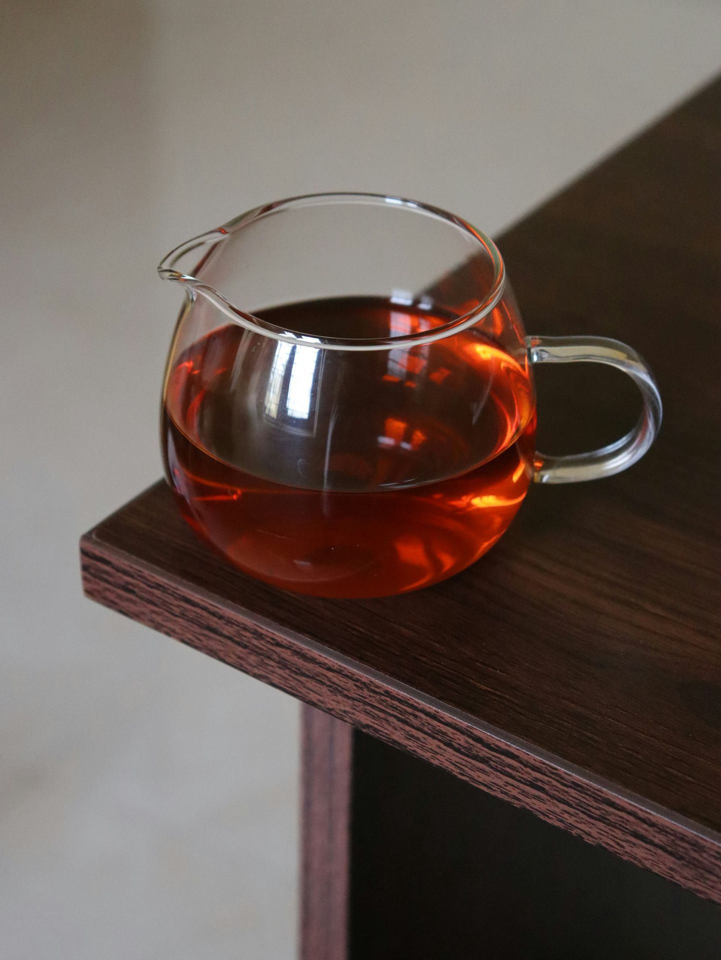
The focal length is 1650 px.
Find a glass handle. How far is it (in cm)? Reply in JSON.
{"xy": [620, 446], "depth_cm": 41.4}
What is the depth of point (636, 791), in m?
0.36
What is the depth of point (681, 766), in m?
0.37
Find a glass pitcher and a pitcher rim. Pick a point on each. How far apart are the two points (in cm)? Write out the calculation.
Glass pitcher: at (362, 396), depth ≈ 37.6 cm
Pitcher rim: at (333, 341), depth ≈ 36.7 cm
Offset across the image ≈ 1.4 cm
Depth offset = 37.6 - 36.7 = 0.9 cm
Total distance = √(offset across the image² + depth offset²) = √(1.4² + 0.9²) = 1.7 cm
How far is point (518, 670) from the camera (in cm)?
39.2
